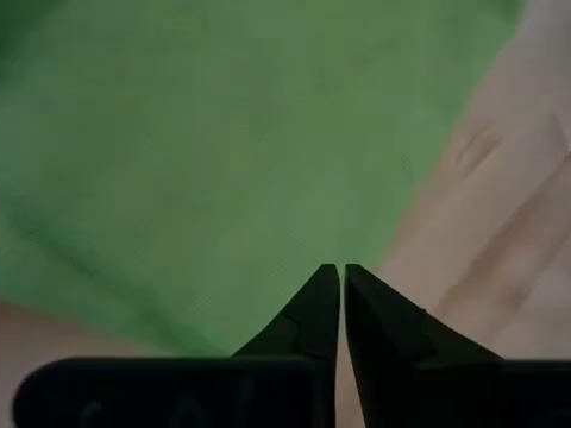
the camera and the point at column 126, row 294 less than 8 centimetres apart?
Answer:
No
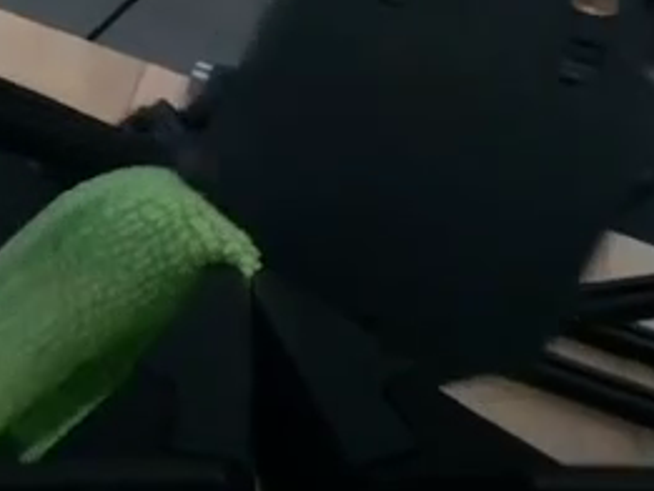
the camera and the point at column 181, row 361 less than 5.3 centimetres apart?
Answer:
No
